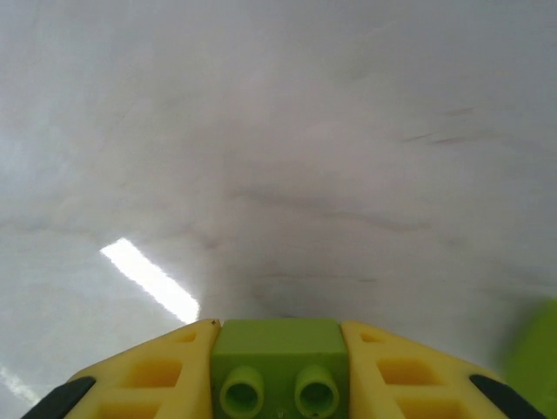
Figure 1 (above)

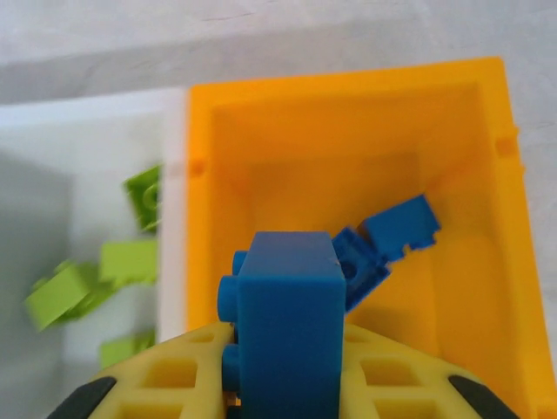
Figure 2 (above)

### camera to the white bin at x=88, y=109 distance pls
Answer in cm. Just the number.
14.4

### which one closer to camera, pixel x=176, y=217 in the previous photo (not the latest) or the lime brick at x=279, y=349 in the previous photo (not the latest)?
lime brick at x=279, y=349 in the previous photo (not the latest)

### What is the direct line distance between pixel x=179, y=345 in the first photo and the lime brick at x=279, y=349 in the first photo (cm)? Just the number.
2.2

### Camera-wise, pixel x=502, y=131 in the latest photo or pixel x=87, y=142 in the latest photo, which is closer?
pixel x=502, y=131 in the latest photo

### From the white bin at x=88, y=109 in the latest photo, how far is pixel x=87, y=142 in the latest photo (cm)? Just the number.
3.0

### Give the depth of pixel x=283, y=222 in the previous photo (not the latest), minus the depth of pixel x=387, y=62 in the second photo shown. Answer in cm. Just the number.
-9.9

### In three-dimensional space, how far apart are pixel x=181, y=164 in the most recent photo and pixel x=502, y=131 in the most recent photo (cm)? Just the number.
11.8

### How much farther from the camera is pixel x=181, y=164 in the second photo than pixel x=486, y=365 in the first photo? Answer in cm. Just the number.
2.4

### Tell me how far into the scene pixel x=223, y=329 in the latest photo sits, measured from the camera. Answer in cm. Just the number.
8.4

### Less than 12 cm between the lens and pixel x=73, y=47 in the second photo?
nope

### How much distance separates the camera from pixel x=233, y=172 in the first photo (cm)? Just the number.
11.0

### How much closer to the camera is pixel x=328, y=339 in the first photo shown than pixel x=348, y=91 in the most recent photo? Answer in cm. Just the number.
5.1

